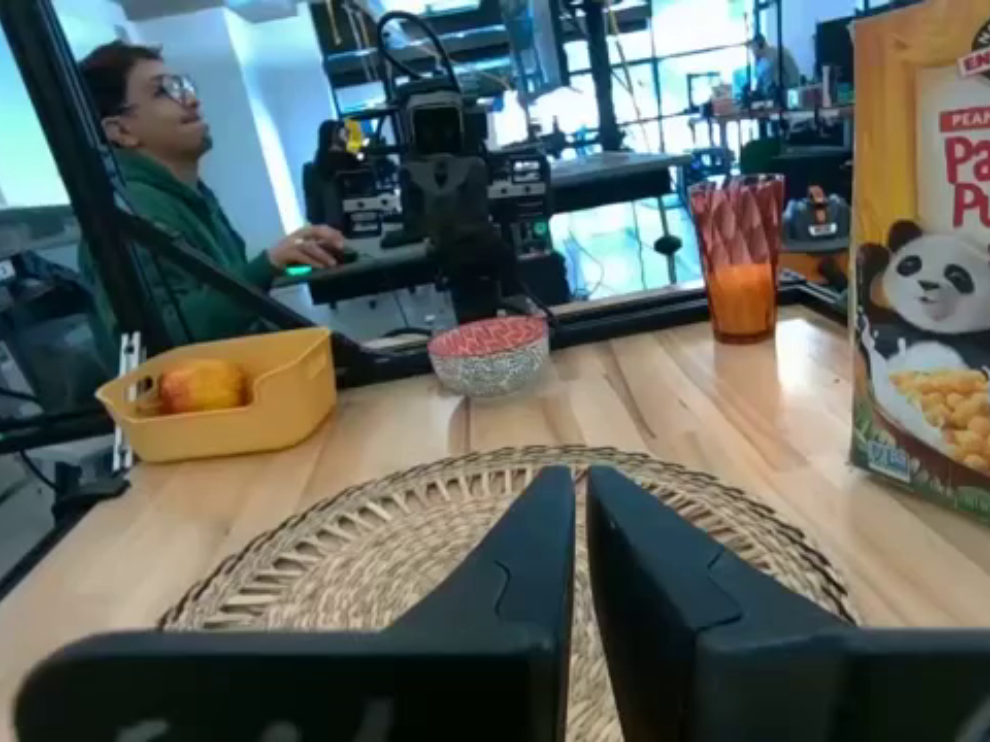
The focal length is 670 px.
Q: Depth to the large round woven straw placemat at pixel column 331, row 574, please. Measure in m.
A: 0.390
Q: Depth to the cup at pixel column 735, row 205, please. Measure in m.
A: 0.633
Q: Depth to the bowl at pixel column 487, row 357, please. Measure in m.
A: 0.591
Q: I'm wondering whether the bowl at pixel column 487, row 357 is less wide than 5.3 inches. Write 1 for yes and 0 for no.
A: 1
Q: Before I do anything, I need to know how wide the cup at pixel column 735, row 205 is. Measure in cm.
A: 7.2
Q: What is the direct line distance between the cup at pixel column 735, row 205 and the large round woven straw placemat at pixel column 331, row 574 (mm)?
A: 485
